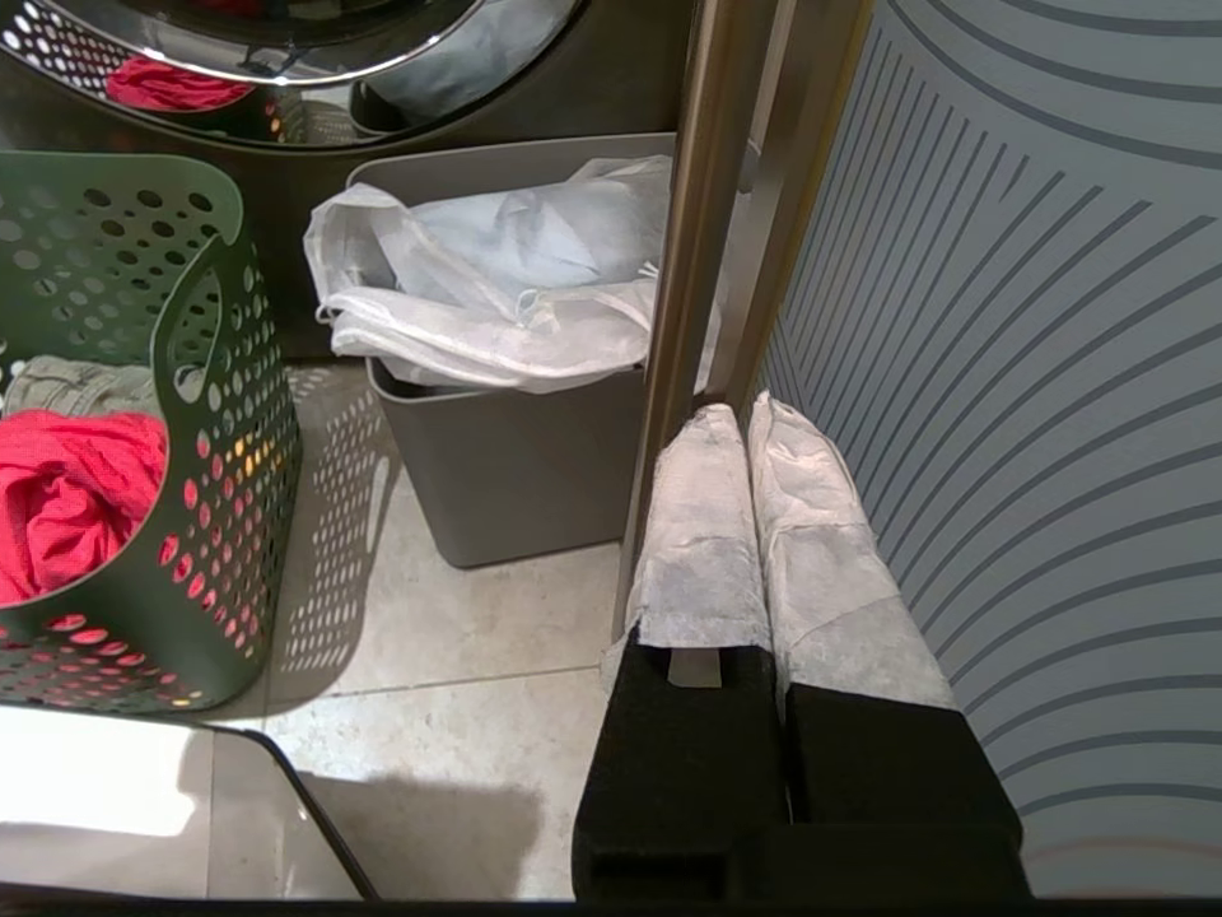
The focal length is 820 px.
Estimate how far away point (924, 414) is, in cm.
31.2
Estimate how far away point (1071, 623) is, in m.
0.252
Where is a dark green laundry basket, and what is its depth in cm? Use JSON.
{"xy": [37, 252], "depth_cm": 68.0}
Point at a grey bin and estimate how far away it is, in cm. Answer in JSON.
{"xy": [517, 460], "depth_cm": 65.0}
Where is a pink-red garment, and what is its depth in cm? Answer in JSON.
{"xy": [155, 87], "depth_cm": 63.4}
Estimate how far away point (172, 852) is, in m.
0.633
